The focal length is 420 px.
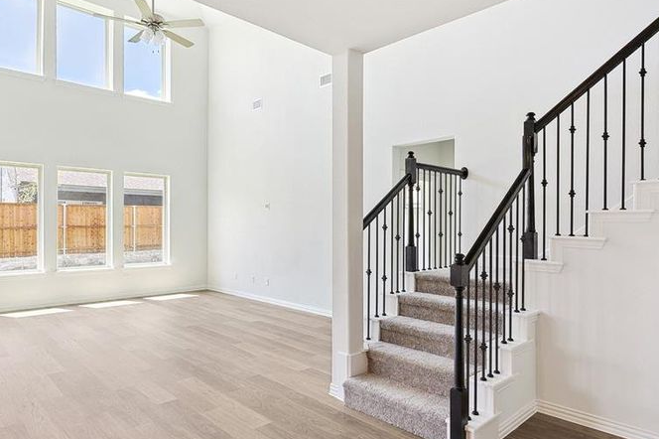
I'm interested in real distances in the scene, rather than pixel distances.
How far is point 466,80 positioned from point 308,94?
2.80 meters

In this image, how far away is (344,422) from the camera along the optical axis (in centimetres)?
289

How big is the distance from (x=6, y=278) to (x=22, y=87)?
10.1 feet

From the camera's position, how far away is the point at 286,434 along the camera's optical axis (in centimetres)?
272

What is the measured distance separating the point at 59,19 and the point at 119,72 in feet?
3.88

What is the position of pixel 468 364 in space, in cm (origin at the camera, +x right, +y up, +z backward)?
(85, -88, -253)

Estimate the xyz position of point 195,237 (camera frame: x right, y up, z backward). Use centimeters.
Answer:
(-285, -40, -900)

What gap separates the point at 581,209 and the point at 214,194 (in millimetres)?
6989

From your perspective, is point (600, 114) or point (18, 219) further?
point (18, 219)

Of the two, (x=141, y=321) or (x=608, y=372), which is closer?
(x=608, y=372)

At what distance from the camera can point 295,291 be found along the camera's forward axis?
6.90 m

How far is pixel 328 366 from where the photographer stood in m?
4.03

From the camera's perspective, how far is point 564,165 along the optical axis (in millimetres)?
3937

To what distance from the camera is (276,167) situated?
736 centimetres

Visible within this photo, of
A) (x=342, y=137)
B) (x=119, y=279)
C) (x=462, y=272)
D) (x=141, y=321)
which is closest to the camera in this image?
(x=462, y=272)

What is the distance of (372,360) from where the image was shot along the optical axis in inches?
132

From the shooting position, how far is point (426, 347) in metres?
3.27

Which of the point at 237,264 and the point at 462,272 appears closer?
the point at 462,272

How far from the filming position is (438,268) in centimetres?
470

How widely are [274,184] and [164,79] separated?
3564mm

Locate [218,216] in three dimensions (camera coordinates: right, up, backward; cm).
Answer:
(-230, 6, -884)

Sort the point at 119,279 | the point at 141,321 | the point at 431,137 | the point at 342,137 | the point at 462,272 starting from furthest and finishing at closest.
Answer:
the point at 119,279 → the point at 141,321 → the point at 431,137 → the point at 342,137 → the point at 462,272

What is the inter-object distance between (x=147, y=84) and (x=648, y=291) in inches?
345
